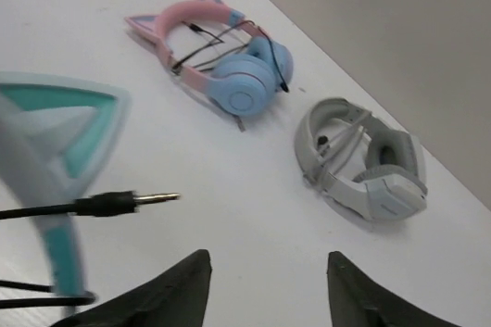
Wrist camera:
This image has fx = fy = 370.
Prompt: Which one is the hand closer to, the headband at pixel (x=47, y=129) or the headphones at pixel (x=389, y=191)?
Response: The headband.

